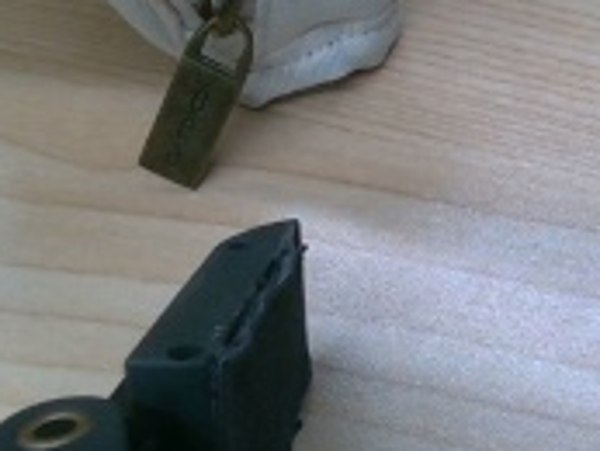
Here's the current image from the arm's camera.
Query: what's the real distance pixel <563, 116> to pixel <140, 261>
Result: 3 inches or so.
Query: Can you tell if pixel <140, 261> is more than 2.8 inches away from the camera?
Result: Yes.
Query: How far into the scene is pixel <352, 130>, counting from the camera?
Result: The camera is 5 inches from pixel <352, 130>.
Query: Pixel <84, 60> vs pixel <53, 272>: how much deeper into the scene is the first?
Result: Depth difference is 1 inch.
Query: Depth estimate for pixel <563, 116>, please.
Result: That's 5 inches.
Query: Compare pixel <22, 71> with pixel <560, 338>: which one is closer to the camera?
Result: Pixel <560, 338> is closer to the camera.
